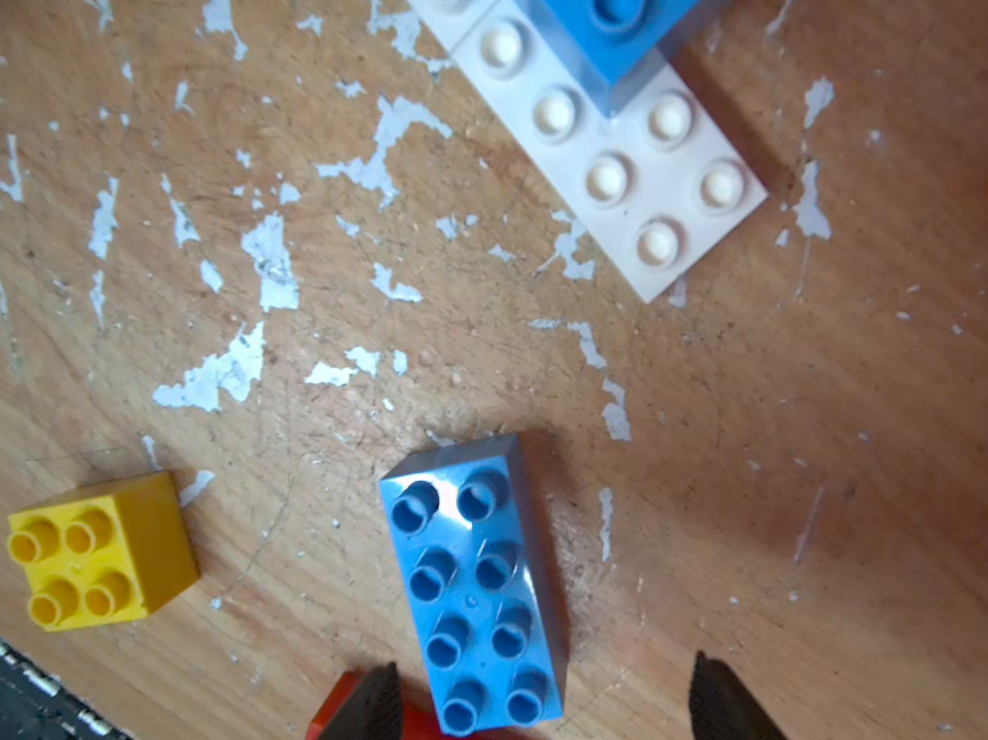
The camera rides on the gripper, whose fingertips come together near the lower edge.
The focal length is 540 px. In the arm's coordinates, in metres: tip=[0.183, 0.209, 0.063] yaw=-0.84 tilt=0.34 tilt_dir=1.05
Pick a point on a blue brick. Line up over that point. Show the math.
Blue brick: pixel (480, 590)
Spot straight below the gripper: (573, 556)
Gap right in the picture ≈ -0.020 m
Gap up in the picture ≈ 0.002 m
Picture right, in the arm's axes = (cos(yaw), sin(yaw)) = (cos(-0.84), sin(-0.84)) = (0.667, -0.745)
Picture up, in the arm's axes = (-sin(yaw), cos(yaw)) = (0.745, 0.667)
Move = gap right × picture right + gap up × picture up = -0.020 × (0.667, -0.745) + 0.002 × (0.745, 0.667) = (-0.012, 0.016) m
New position = tip + move = (0.183, 0.209) + (-0.012, 0.016) = (0.171, 0.225) m
Length of the move = √((-0.012)² + 0.016²) = 0.02000 m
Lined up before the move (within 0.02 m)? 0.02000 ≥ 0.02, so no
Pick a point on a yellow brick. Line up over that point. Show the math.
Yellow brick: pixel (103, 549)
Spot straight below the gripper: (573, 556)
Gap right in the picture ≈ -0.120 m
Gap up in the picture ≈ 0.004 m
Picture right, in the arm's axes = (cos(yaw), sin(yaw)) = (cos(-0.84), sin(-0.84)) = (0.667, -0.745)
Picture up, in the arm's axes = (-sin(yaw), cos(yaw)) = (0.745, 0.667)
Move = gap right × picture right + gap up × picture up = -0.120 × (0.667, -0.745) + 0.004 × (0.745, 0.667) = (-0.077, 0.092) m
New position = tip + move = (0.183, 0.209) + (-0.077, 0.092) = (0.106, 0.301) m
Length of the move = √((-0.077)² + 0.092²) = 0.120 m
Lined up before the move (within 0.02 m)? 0.120 ≥ 0.02, so no
